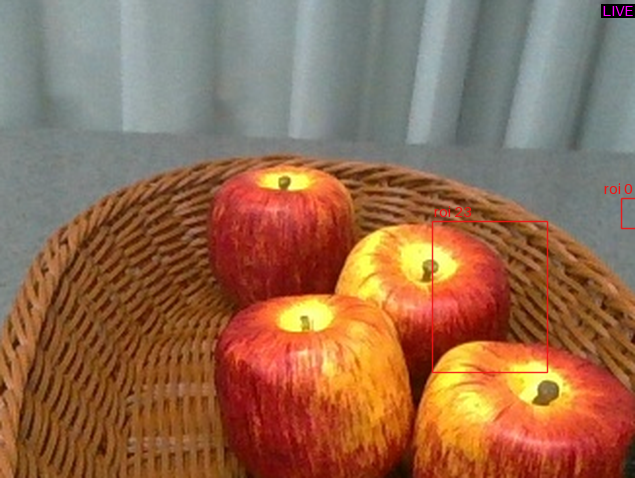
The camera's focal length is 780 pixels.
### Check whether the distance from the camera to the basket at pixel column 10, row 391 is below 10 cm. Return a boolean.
false

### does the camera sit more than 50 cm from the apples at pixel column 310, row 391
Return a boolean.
false

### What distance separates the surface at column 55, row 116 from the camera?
Roughly 68.9 cm.

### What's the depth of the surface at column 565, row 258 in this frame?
I'd say 35.0 cm.

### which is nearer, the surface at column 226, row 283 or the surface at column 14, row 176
The closer one is the surface at column 226, row 283.

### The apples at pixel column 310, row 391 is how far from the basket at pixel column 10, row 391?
Close to 9.5 cm.

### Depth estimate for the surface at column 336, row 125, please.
I'd say 67.7 cm.

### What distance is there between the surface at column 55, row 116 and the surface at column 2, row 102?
The distance is about 5.9 cm.

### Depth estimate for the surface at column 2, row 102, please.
Its depth is about 63.8 cm.

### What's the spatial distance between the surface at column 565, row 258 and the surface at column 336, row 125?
About 35.6 cm, straight-line.

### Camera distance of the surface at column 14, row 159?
Depth: 57.8 cm.

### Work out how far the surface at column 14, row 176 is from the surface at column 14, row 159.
About 3.8 cm, straight-line.

